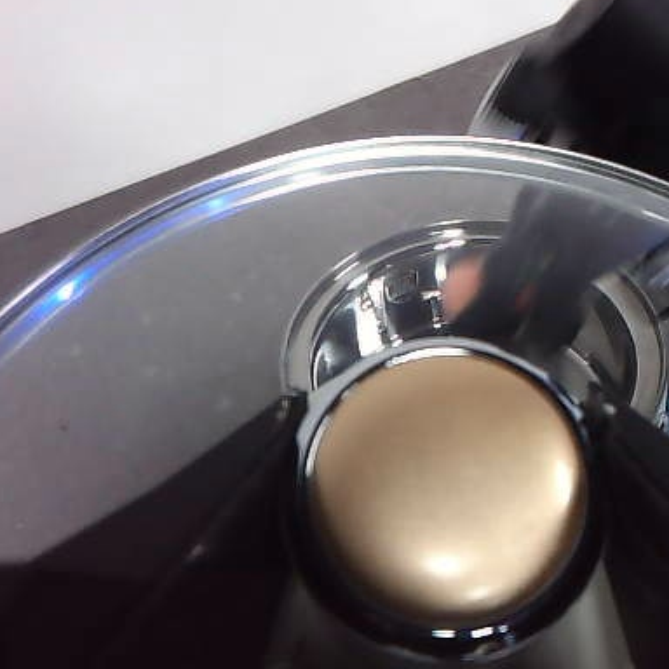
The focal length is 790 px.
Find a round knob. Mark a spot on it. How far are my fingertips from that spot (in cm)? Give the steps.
Where the fingertips would meet: at (444, 411), depth ≈ 13.3 cm
Round knob: at (450, 478), depth ≈ 10.5 cm
Forward = object depth − fingertip depth = 10.5 − 13.3 = -2.8 cm
Right of the fingertips ≈ 0.1 cm
Down from the fingertips ≈ 0.3 cm
Total distance = √(forward² + right² + down²) = √((-2.8)² + 0.1² + 0.3²) = 2.8 cm
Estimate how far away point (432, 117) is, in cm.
92.8
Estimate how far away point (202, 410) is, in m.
0.18
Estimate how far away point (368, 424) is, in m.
0.11
